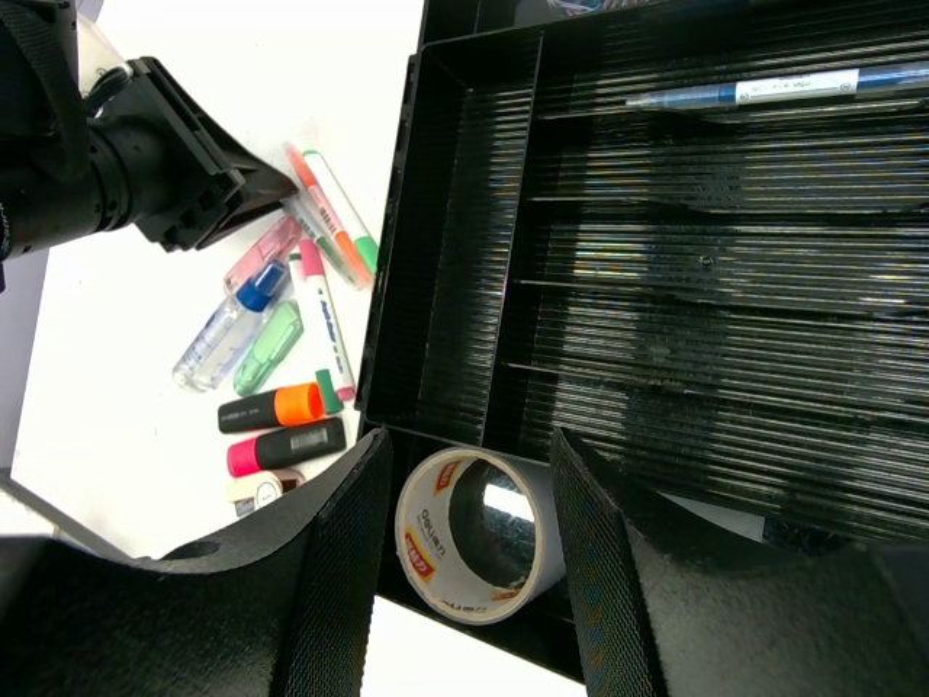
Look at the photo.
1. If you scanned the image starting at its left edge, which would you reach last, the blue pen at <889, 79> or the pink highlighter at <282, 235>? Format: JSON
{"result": "the blue pen"}
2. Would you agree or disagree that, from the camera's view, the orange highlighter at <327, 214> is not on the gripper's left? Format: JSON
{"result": "disagree"}
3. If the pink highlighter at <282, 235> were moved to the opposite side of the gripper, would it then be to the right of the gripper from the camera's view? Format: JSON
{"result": "yes"}
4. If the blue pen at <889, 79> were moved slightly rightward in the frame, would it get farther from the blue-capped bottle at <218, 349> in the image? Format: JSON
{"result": "yes"}
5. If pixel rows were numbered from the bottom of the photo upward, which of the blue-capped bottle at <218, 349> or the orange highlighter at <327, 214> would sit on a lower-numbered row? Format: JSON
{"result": "the blue-capped bottle"}
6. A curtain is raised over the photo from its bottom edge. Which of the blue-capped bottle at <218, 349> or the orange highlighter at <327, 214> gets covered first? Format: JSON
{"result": "the blue-capped bottle"}
